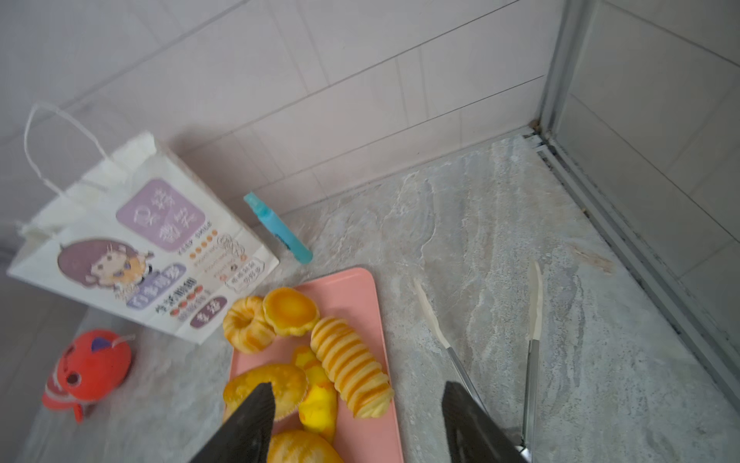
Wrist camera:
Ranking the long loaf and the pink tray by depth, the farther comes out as the pink tray.
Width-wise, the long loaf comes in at 6.2 cm.
